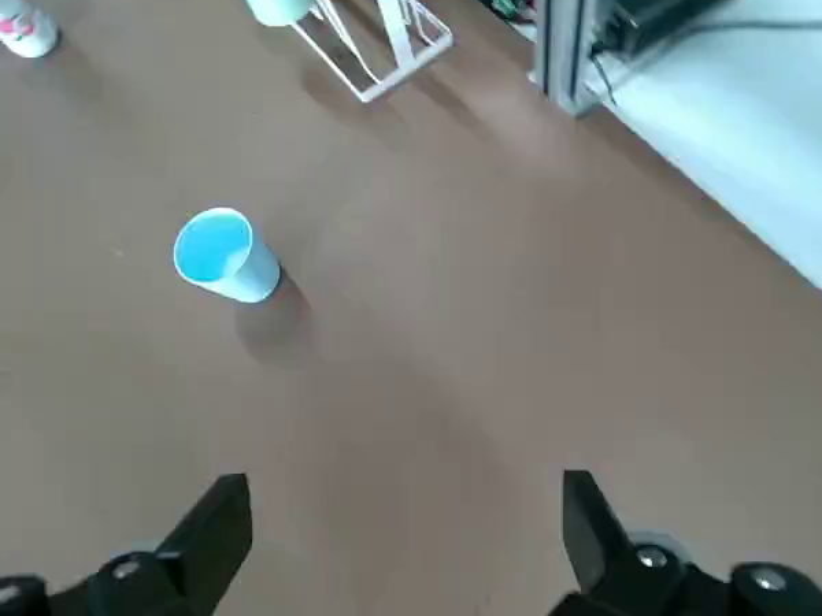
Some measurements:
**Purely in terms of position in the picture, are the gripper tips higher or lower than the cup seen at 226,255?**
The gripper tips are lower in the picture.

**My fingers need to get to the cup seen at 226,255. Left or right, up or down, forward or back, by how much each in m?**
Approximately 0.208 metres left, 0.045 metres up and 0.384 metres forward.

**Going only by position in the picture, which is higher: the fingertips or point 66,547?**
The fingertips are higher in the picture.

